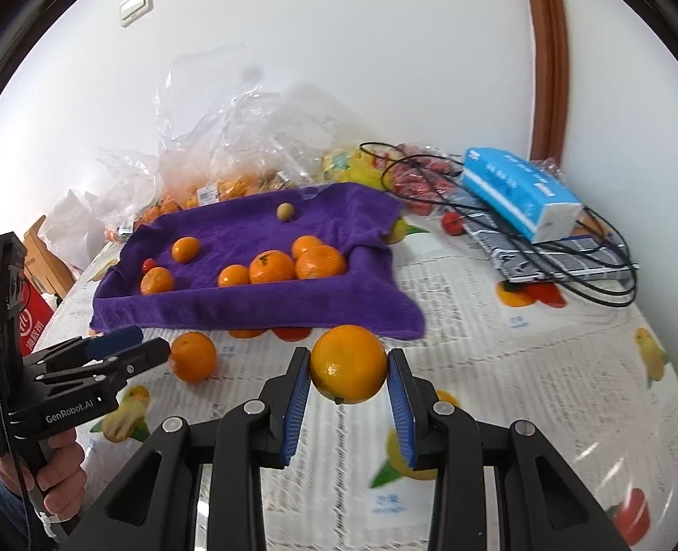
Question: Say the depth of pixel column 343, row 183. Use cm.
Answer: around 36.6 centimetres

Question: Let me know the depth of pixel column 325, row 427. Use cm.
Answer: around 15.8 centimetres

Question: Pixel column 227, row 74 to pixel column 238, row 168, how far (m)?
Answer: around 0.211 metres

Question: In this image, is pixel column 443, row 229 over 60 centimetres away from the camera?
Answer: no

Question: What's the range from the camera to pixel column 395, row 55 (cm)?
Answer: around 36.9 centimetres

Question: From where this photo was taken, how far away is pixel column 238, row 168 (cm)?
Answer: around 41.0 centimetres

